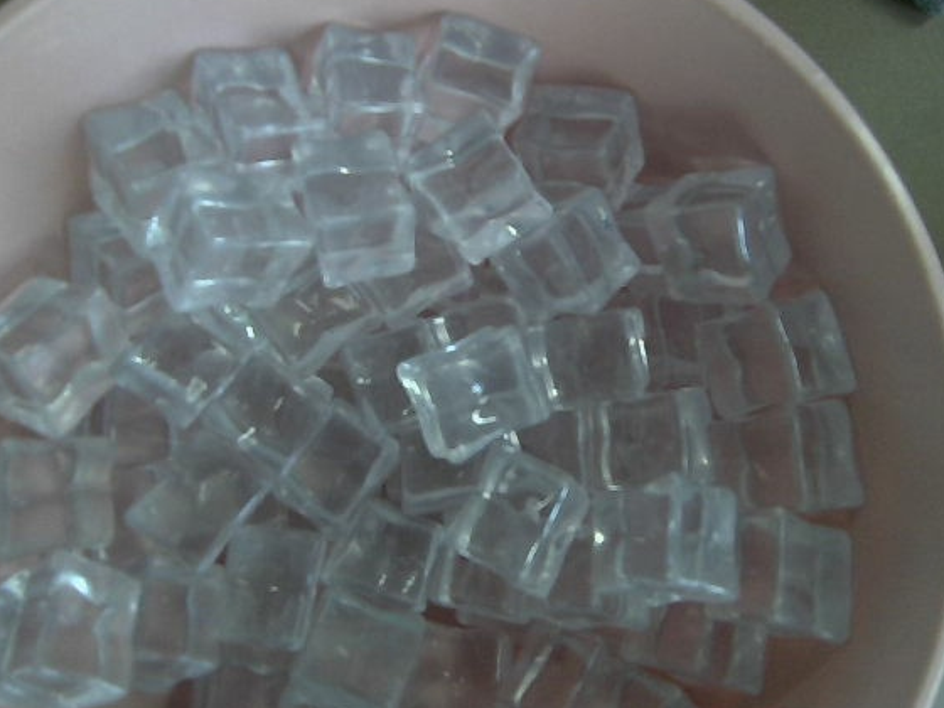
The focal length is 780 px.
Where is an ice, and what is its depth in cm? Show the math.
Position in the image: (41, 353)
Opposite edges: (8, 295), (91, 407)
Size in pixels = √((91 - 8)² + (407 - 295)²) = 139 px
Physical size ≈ 2.8 cm
Depth = focal length × physical size / size in pixels = 780 × 2.8 / 139 = 15.7 cm
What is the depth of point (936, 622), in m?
0.14
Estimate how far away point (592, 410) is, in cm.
17.0
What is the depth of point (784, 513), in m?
0.16
